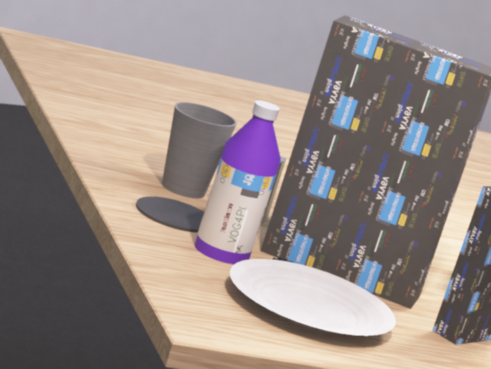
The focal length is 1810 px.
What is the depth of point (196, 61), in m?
5.013
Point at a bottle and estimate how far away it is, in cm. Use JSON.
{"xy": [241, 189], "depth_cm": 210.9}
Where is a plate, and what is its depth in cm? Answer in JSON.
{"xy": [312, 297], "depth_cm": 209.8}
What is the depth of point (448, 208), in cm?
217.0
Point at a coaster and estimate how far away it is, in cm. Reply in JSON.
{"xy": [171, 213], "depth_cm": 223.9}
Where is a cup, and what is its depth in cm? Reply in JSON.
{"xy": [195, 148], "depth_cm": 230.6}
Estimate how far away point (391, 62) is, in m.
2.122
